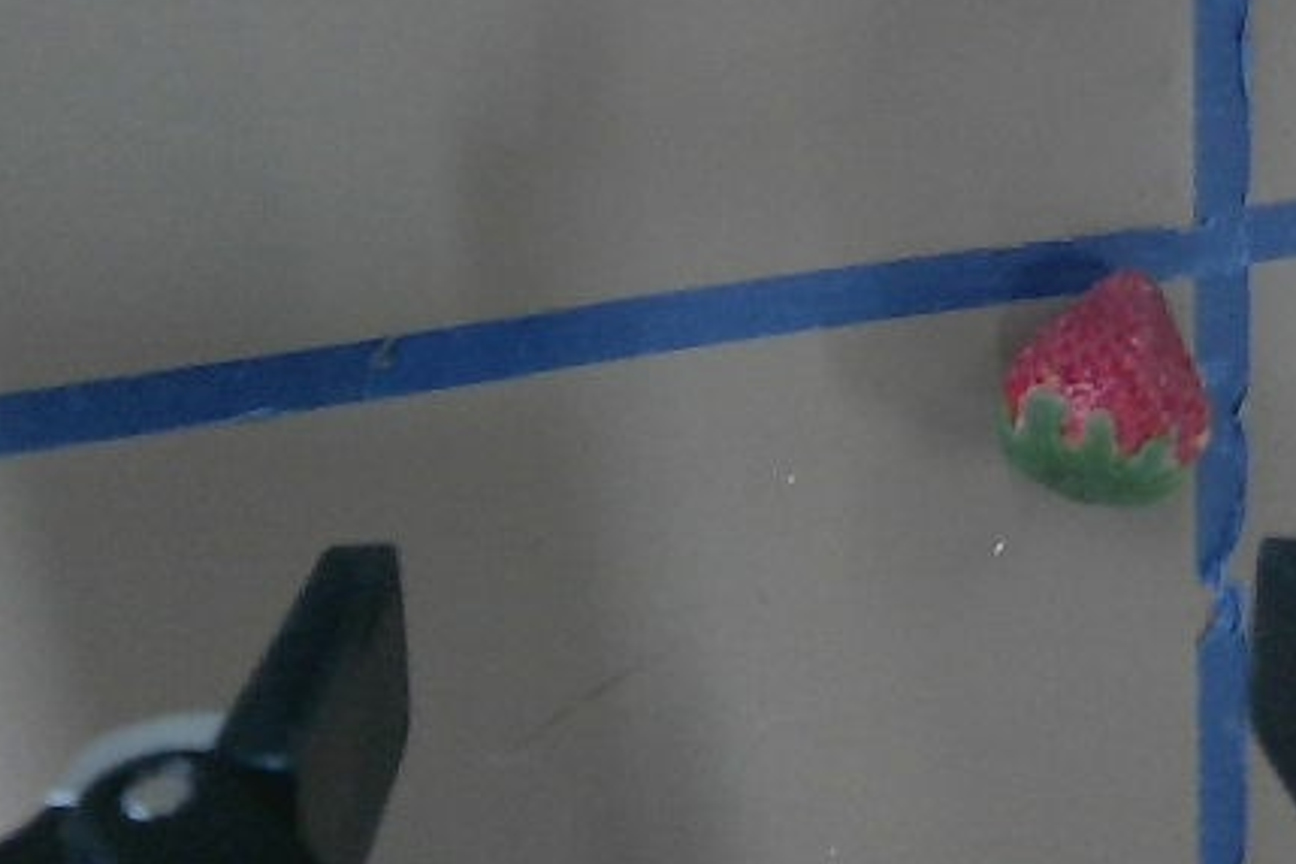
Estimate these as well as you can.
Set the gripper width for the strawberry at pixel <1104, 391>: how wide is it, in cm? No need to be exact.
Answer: It measures about 3 cm.
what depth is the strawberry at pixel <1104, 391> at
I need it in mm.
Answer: Approximately 210 mm.
